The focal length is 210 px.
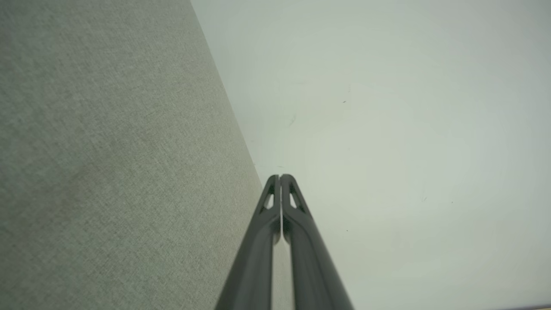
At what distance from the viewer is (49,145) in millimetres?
103

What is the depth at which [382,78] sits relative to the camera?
487mm

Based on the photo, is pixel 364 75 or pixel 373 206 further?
pixel 373 206

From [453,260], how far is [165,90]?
1004mm

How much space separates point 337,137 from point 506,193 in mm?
517

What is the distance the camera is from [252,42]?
0.483m

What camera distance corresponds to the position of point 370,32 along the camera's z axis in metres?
0.448

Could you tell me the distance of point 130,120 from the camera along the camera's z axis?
0.496 ft

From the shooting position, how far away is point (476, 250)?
669mm

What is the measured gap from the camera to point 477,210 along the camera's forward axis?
0.599 meters

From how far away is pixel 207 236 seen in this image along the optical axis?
0.200m

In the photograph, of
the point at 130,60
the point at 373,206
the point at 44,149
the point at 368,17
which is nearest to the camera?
the point at 44,149

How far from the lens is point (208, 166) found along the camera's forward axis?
22.7 centimetres

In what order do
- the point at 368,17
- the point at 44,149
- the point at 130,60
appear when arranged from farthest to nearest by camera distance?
the point at 368,17 > the point at 130,60 > the point at 44,149

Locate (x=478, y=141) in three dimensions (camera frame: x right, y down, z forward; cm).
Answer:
(52.2, -1.9, 51.1)

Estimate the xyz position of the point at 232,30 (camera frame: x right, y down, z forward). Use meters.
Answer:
(-0.093, -0.271, 0.475)

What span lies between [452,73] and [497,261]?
70.7 centimetres

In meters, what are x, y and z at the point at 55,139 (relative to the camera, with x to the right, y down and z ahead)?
(-0.115, -0.005, 0.106)

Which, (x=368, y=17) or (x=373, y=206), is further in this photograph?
(x=373, y=206)

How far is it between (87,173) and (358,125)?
544 millimetres

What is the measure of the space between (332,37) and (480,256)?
880mm

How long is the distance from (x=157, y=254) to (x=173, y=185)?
0.052 m
